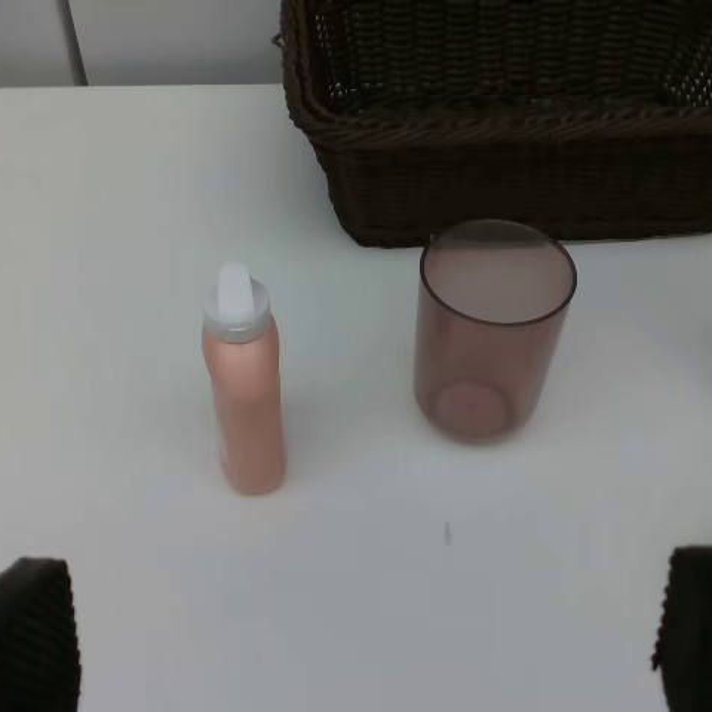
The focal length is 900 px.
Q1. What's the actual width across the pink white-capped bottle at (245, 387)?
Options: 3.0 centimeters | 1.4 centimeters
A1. 3.0 centimeters

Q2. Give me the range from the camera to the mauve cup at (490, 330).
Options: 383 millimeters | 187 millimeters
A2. 383 millimeters

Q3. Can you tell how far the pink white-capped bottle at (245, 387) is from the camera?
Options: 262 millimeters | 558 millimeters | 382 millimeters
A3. 382 millimeters

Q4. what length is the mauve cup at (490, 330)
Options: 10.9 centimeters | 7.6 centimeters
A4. 10.9 centimeters

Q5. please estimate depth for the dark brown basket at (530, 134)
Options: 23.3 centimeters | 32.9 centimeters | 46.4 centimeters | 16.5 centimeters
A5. 46.4 centimeters

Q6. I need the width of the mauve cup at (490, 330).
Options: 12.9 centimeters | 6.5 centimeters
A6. 6.5 centimeters

